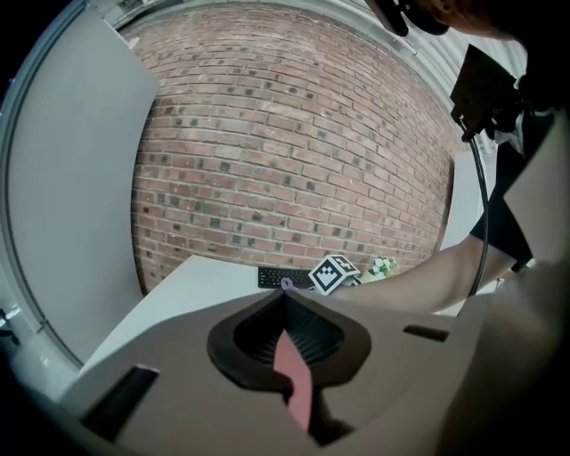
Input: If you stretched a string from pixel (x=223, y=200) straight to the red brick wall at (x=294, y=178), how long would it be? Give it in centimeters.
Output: 31.0
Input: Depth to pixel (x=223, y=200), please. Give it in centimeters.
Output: 52.3
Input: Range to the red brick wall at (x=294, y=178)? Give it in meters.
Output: 0.544
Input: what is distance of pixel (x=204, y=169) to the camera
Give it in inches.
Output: 19.0
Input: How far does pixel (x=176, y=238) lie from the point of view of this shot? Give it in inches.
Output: 20.6
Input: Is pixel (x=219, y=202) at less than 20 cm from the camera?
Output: No
